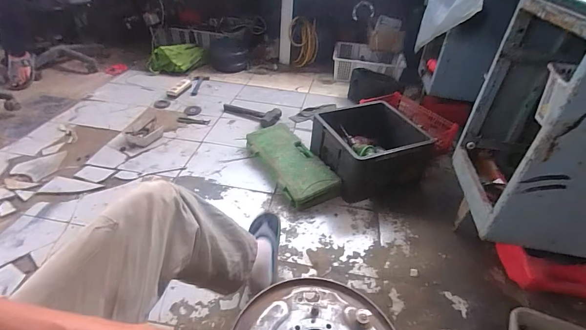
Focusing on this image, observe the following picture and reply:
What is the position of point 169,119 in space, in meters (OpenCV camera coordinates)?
(-0.644, -0.238, 1.664)

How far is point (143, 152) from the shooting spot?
1.401 metres

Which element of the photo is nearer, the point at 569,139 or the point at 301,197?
the point at 569,139

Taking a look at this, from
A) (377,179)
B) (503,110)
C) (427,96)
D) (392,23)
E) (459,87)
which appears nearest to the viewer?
(503,110)

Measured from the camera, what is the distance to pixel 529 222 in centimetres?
82.6

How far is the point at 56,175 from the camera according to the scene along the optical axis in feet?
4.035

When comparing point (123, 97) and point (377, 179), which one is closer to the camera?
point (377, 179)

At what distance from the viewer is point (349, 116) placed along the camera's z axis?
1.424m

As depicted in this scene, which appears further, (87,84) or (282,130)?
(87,84)

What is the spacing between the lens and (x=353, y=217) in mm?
1192

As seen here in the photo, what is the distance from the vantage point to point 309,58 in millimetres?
2399

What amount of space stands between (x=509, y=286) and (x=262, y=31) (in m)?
2.424

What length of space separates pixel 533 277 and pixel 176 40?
103.82 inches

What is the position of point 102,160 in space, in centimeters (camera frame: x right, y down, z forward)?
(-80.4, -2.0, 134.4)

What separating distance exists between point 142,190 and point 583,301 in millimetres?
1196

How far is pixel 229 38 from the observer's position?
2.409 meters

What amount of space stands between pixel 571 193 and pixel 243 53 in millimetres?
1978

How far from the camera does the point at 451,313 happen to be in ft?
2.974

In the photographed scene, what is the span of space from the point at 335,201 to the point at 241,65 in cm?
140.4

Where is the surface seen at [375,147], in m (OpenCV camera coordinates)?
(0.355, -0.076, 1.366)

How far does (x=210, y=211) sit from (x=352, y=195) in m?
0.711

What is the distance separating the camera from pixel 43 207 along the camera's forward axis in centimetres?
111.3

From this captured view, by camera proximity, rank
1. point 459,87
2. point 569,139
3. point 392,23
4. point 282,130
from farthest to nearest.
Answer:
point 392,23 > point 459,87 > point 282,130 > point 569,139
